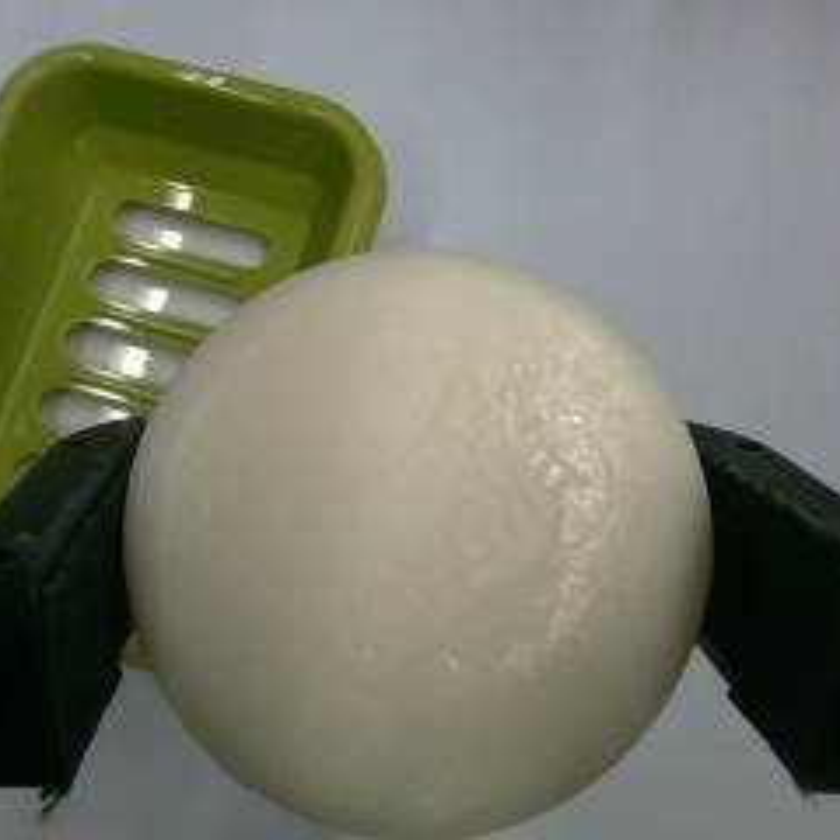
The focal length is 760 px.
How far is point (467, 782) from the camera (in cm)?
7.1
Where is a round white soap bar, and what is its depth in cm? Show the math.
Location: (421, 523)
Edge pixels: (127, 544), (708, 544)
Apparent size = 708 - 127 = 581 px
Physical size ≈ 6.1 cm
Distance = focal length * physical size / apparent size = 760 * 6.1 / 581 = 8.0 cm
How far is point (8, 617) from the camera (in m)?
0.066
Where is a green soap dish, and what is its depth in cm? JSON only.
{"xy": [169, 183], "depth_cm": 20.0}
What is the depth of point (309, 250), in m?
0.190
